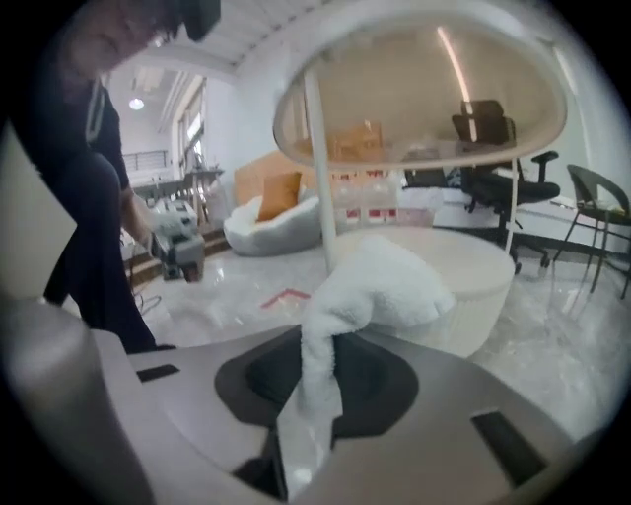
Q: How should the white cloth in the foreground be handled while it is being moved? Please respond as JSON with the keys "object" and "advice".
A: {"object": "white cloth", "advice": "Keep a firm grip on the fabric and lift it slowly so that it does not slip or snag."}
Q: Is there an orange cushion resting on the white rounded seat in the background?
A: Yes, there is.
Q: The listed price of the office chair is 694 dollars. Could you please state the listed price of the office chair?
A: The listed price of the office chair is 694 dollars.
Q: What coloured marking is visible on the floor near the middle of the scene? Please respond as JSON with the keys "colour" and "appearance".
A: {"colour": "red", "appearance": "an angled line forming a corner"}
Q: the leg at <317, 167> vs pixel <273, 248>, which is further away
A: pixel <273, 248>
